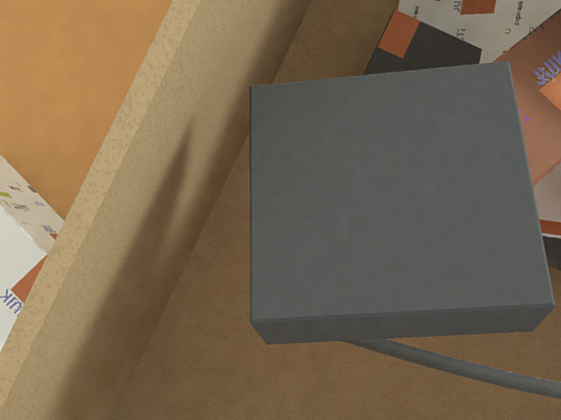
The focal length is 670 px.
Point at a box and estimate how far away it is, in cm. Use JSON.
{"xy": [393, 208], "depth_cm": 19.1}
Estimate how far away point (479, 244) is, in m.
0.184
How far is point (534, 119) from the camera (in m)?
0.243
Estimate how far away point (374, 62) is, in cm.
34.9
